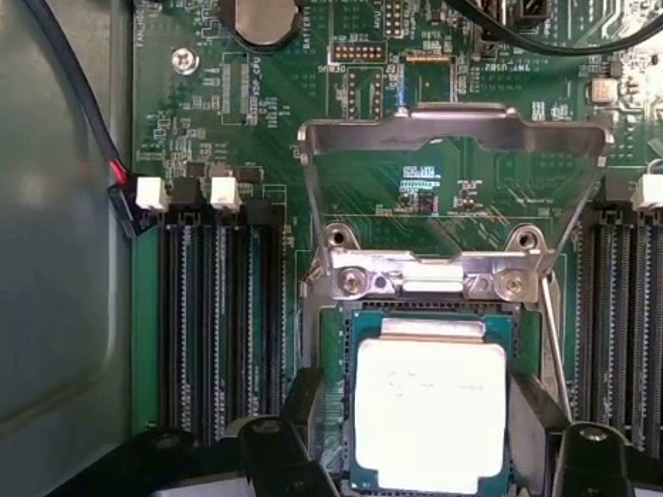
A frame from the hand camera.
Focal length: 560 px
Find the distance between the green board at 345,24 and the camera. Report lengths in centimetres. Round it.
16

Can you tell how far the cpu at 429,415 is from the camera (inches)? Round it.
6

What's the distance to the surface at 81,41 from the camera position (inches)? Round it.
6

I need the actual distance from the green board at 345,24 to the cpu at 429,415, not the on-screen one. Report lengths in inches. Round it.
5

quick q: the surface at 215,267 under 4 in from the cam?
no

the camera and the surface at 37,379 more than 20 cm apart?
no

